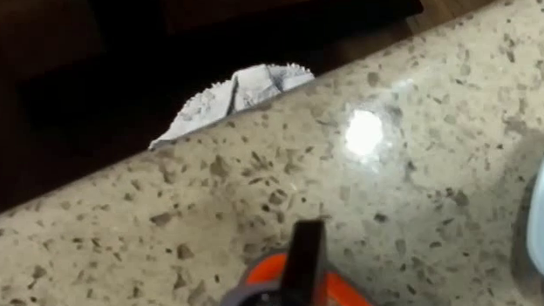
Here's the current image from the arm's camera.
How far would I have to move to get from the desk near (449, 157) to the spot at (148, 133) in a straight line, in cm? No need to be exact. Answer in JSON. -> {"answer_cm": 94}
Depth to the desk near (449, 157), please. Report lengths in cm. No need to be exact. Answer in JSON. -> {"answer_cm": 20}
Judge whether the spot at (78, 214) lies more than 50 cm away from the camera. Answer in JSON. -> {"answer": false}
